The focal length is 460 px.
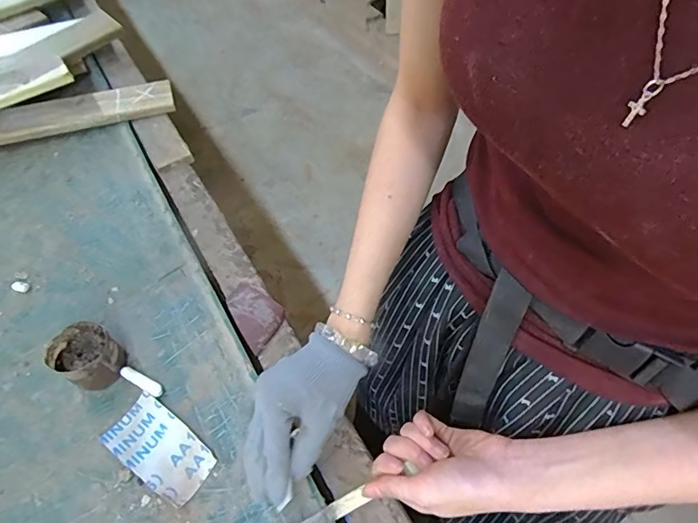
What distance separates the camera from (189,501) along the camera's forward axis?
1.273 ft

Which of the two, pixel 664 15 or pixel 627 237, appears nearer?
pixel 664 15

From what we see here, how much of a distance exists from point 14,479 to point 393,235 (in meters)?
0.390

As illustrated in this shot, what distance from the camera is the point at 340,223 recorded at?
5.020 ft

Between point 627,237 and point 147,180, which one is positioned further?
point 147,180

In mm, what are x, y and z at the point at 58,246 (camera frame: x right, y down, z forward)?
(-343, -17, 536)

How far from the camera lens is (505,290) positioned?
29.9cm

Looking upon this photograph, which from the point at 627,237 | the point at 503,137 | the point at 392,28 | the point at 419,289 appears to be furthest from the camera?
the point at 392,28

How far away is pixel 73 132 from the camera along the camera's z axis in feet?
2.094

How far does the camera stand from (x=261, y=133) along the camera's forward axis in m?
1.793

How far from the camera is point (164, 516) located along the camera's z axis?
1.258 ft

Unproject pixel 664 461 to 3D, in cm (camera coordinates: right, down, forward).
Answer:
(18.1, 11.5, 27.2)

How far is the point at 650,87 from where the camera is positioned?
0.144 metres

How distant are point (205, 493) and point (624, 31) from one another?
1.376 feet

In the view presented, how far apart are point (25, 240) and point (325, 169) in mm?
1232

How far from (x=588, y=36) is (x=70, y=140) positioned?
0.679m

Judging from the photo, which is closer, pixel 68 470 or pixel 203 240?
pixel 68 470

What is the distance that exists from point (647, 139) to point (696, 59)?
2.4 cm

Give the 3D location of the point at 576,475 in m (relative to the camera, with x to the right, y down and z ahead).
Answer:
(0.140, 0.132, 0.290)

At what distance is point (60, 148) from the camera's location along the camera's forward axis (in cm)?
63.3

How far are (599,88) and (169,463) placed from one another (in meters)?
0.419

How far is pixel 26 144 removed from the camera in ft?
2.063

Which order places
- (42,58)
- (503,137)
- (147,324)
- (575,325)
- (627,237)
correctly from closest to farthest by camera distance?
(627,237) < (503,137) < (575,325) < (147,324) < (42,58)
